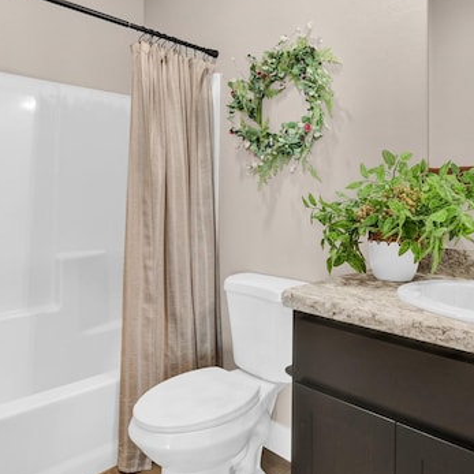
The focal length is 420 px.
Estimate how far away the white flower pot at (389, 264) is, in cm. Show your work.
Edge pixels: (367, 263), (418, 263)
Real size ≈ 15.0 cm
Size in pixels = 418 - 367 = 51 px
Distance = focal length · real size / size in pixels = 420 · 15.0 / 51 = 123.5 cm
